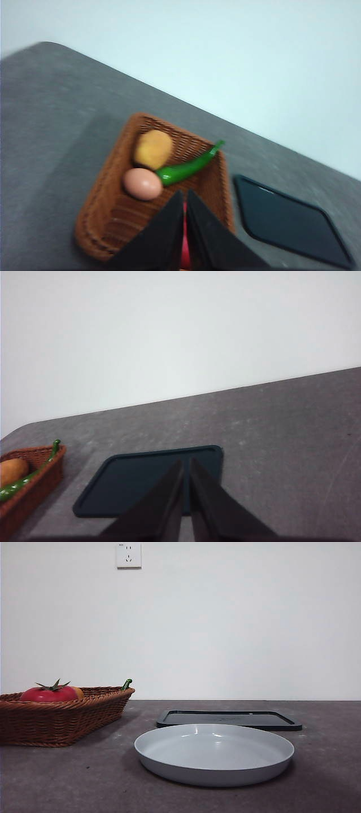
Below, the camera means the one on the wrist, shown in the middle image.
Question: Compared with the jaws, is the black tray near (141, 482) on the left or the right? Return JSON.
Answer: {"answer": "left"}

